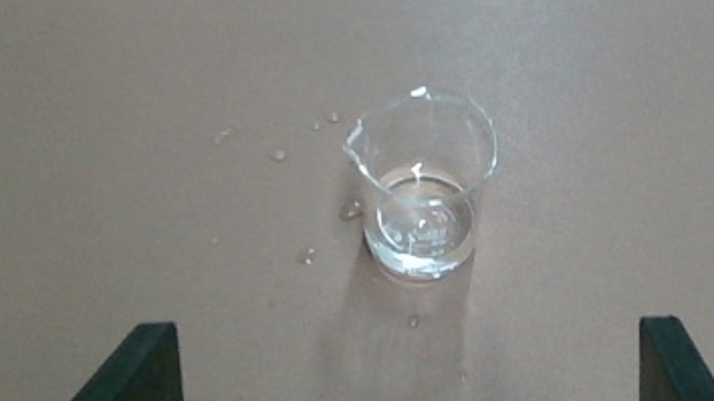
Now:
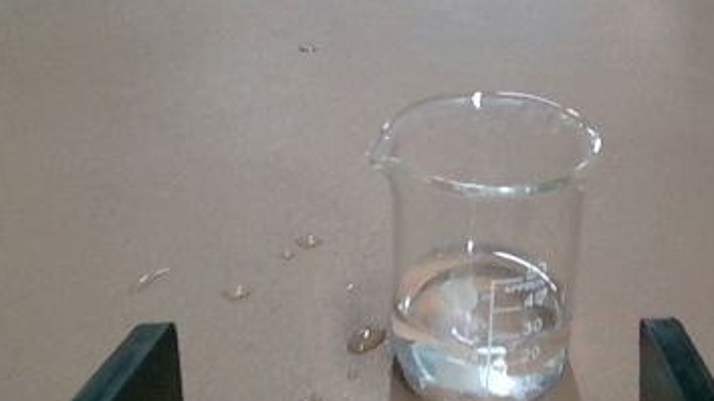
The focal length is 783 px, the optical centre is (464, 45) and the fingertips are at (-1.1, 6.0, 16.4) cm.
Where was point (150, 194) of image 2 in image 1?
[230, 49]
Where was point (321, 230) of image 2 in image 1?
[345, 108]
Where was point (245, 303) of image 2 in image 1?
[282, 166]
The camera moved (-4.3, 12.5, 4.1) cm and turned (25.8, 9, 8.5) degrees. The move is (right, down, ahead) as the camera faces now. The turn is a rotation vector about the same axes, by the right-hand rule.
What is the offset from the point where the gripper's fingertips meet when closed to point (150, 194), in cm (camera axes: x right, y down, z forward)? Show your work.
Same point in image 1: (230, 49)
Lens distortion: small
Without the rotation = (230, 49) rotated by (-25.8, -9, -8.5) degrees = (79, 497)
Disparity in y = 497 − 194 = 303 px
Pixels from centre = 497 − 45 = 452 px
Depth = (focal length × move down − pixels from centre × move ahead) ÷ disparity = (783 × 12.5 − 452 × 4.1) ÷ 303 = (9787.5 − 1853.2) ÷ 303 = 7934.3 ÷ 303 = 26.2 cm
Right of the camera = (x − centre x) × depth ÷ focal length = (150 − 464) × 26.2 ÷ 783 = -10.5 cm
Down from the camera = (y − centre y) × depth ÷ focal length = (194 − 45) × 26.2 ÷ 783 = 5.0 cm
From the fingertips = (right, down, depth) − fingertips = (-10.5, 5.0, 26.2) − (-1.1, 6.0, 16.4) = (-9.4, -1.0, 9.8) cm
Between the fingers? no
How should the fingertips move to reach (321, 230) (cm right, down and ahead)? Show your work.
Same point in image 1: (345, 108)
Lens distortion: small
Without the rotation = (345, 108) rotated by (-25.8, -9, -8.5) degrees = (225, 548)
Disparity in y = 548 − 230 = 318 px
Pixels from centre = 548 − 45 = 503 px
Depth = (focal length × move down − pixels from centre × move ahead) ÷ disparity = (783 × 12.5 − 503 × 4.1) ÷ 318 = (9787.5 − 2062.3) ÷ 318 = 7725.2 ÷ 318 = 24.3 cm
Right of the camera = (x − centre x) × depth ÷ focal length = (321 − 464) × 24.3 ÷ 783 = -4.4 cm
Down from the camera = (y − centre y) × depth ÷ focal length = (230 − 45) × 24.3 ÷ 783 = 5.7 cm
From the fingertips = (right, down, depth) − fingertips = (-4.4, 5.7, 24.3) − (-1.1, 6.0, 16.4) = (-3.3, -0.3, 7.9) cm
Between the fingers? no
